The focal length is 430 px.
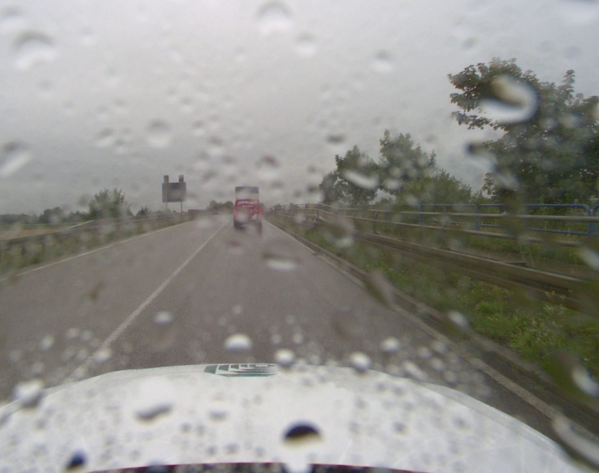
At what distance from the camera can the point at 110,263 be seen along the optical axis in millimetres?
10773

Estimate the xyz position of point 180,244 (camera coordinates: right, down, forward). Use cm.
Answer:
(-464, 31, 1617)

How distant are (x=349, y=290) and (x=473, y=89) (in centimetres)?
1148

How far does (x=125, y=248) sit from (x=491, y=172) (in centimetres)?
1394

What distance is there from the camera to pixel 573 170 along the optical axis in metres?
14.9

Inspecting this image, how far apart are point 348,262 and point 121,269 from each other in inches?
215

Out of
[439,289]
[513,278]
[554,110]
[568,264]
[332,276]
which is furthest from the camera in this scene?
[554,110]

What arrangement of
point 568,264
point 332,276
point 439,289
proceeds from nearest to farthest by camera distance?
point 439,289
point 332,276
point 568,264

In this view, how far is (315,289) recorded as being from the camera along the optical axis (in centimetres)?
777

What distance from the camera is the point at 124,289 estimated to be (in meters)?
7.45

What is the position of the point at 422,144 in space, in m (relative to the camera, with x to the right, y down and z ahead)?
(6.93, -5.34, 26.33)

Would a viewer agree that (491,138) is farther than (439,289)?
Yes

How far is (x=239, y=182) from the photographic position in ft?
148

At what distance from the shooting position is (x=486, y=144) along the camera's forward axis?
1758 centimetres

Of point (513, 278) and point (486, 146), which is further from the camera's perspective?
point (486, 146)

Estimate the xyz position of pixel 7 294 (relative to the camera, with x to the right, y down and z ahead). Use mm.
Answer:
(-5065, 1016, 6912)

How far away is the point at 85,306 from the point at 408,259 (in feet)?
21.8

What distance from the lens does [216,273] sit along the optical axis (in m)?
9.22

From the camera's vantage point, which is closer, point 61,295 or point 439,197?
point 61,295

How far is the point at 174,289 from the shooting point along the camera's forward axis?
25.0 ft

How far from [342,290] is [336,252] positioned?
4.75m

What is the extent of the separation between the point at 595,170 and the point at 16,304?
54.3 feet

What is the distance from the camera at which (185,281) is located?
8458 mm
